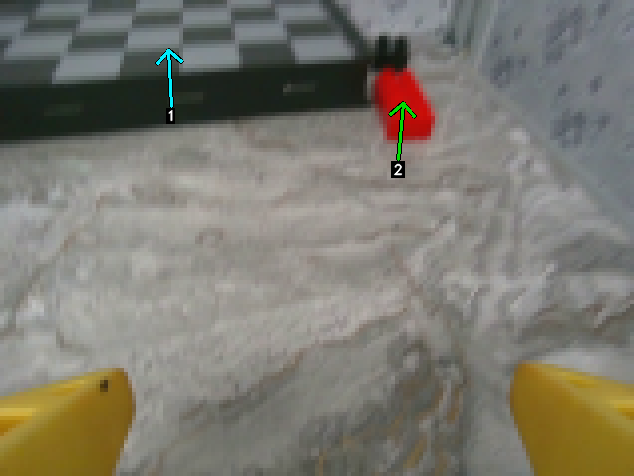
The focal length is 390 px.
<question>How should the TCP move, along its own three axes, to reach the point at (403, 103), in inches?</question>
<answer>right by 2.4, up by 1.6, forward by 8.6</answer>
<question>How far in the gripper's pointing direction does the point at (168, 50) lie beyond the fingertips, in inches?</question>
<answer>9.4</answer>
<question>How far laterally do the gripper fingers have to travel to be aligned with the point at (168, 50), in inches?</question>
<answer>left by 4.2</answer>
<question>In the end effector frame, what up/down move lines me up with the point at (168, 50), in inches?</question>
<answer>up by 3.0</answer>
